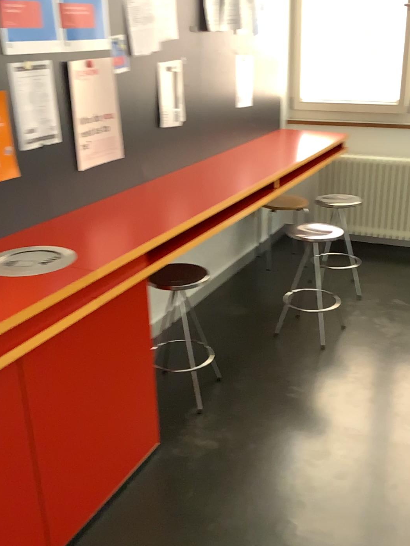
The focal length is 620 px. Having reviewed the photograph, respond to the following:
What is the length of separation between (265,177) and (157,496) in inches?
65.4

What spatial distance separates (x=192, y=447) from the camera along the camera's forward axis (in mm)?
2518

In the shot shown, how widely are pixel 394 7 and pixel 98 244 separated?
3255mm

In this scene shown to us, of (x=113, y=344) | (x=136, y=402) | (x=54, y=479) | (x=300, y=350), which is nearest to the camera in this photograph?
(x=54, y=479)

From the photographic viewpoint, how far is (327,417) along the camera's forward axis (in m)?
2.67

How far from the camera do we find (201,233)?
8.24 ft

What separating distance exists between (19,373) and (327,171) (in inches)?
136

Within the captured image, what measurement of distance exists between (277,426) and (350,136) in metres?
2.66

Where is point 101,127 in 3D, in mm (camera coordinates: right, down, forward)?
(-429, -605, 2614)

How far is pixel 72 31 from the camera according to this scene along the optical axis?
2372mm

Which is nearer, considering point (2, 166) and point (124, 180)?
point (2, 166)

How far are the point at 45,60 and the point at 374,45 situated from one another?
9.81ft

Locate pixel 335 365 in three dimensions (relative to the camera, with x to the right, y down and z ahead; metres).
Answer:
(0.66, 0.46, 3.09)

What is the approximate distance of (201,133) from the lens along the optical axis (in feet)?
11.3

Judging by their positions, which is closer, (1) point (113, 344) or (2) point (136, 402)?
(1) point (113, 344)

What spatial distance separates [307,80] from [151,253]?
310 cm

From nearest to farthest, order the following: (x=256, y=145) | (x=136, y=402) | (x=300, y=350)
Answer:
(x=136, y=402) → (x=300, y=350) → (x=256, y=145)

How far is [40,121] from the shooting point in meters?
2.30

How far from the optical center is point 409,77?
14.2ft

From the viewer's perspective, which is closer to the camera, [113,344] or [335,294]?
[113,344]

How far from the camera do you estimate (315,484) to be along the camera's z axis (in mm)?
2277

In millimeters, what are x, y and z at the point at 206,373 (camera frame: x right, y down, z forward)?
(11, 484, 2993)

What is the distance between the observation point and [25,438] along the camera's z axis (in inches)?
69.6
